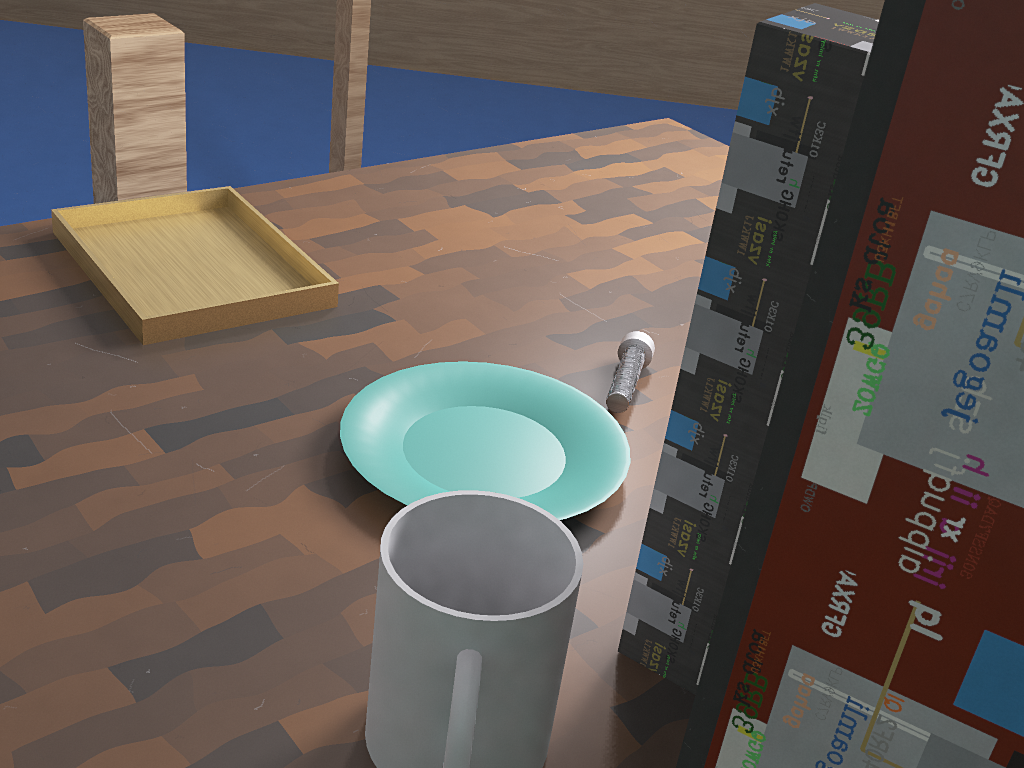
Q: Compared with point [607, 43], is the bolt at [629, 369] farther from the camera? Write 1 for yes and 0 for no.
A: 0
Q: How much distance separates the camera from point [537, 240]?
A: The range from the camera to point [537, 240] is 1039 mm.
Q: How far is it from point [524, 489] over to the bolt at [629, 369]?
A: As the crow flies, point [524, 489] to the bolt at [629, 369] is 147 mm.
Q: the depth at the tray at [191, 263]?
A: The tray at [191, 263] lies at roughly 919 mm from the camera.
Q: Work out how much farther the plate at [485, 437] lies from the camera than point [448, 710] does.
A: The depth gap between point [448, 710] and the farther plate at [485, 437] is 269 mm.
